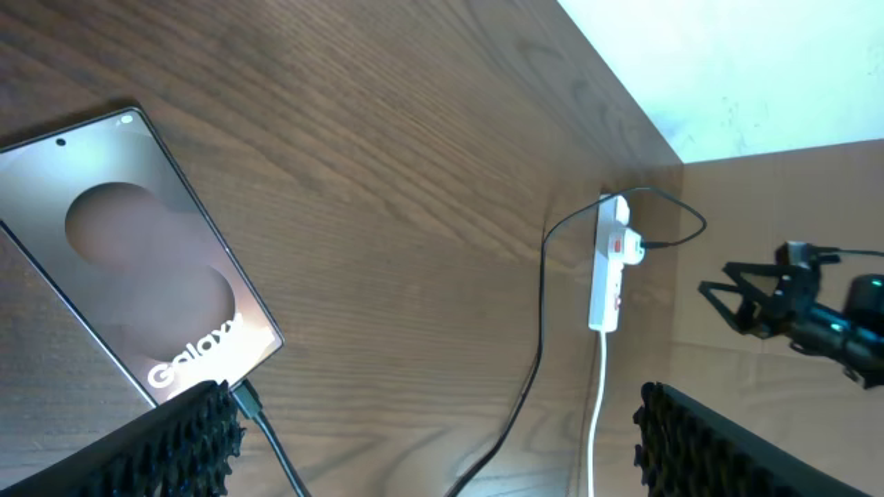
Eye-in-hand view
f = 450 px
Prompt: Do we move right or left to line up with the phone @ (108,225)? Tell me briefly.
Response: Left.

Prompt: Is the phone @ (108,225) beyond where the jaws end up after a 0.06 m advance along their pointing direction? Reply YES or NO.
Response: YES.

